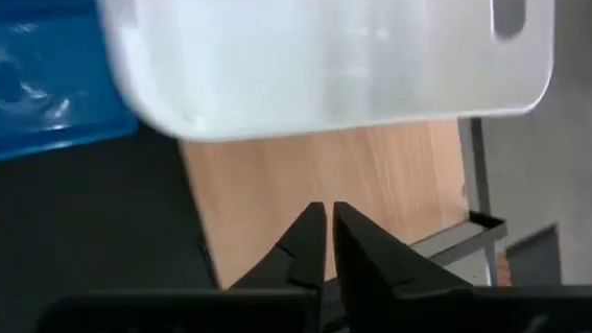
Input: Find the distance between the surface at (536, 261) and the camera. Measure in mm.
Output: Estimated at 1832 mm.
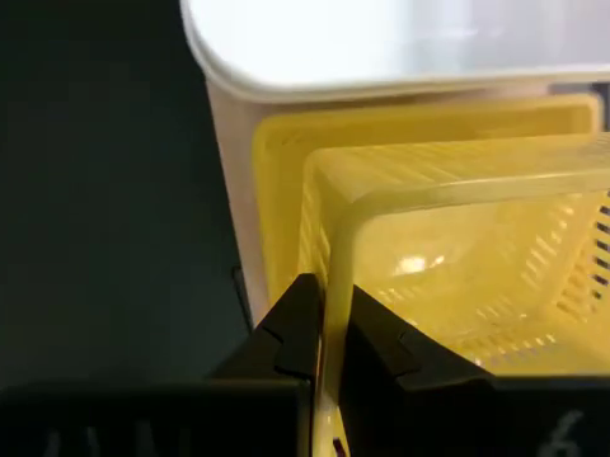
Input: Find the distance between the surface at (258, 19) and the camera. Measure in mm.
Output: Estimated at 130 mm.
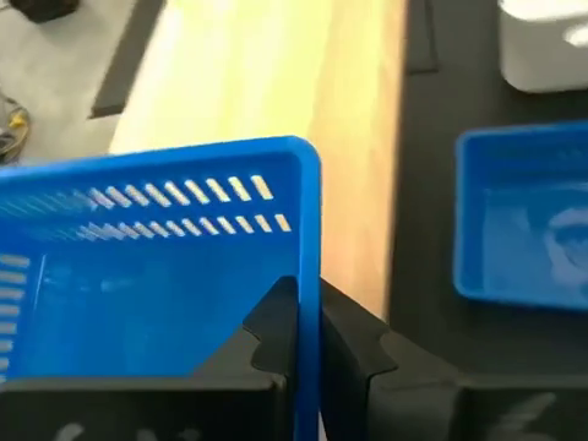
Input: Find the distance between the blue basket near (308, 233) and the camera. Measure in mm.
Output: Estimated at 95 mm.
